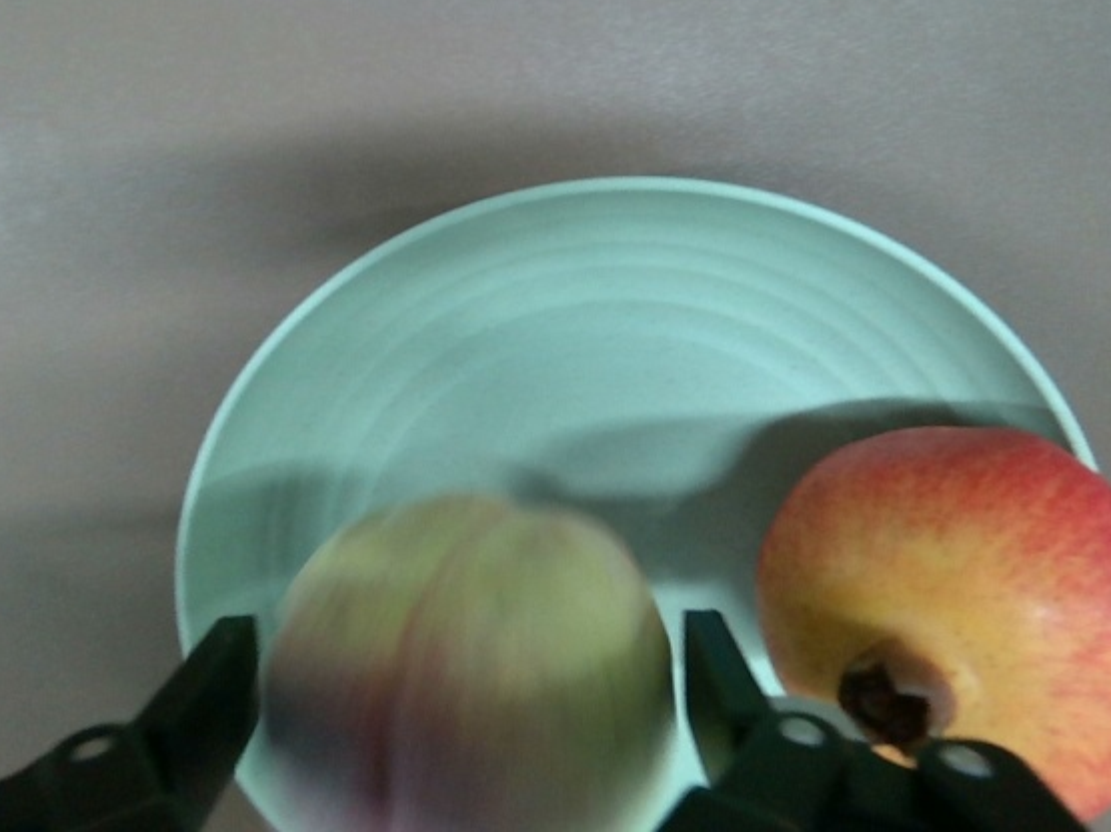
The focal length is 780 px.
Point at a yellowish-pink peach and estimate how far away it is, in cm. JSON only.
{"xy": [469, 673], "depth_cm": 11.3}
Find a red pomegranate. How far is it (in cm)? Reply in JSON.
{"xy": [979, 573], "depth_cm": 12.7}
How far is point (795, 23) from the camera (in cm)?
17.3
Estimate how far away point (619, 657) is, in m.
0.125
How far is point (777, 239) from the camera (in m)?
0.170
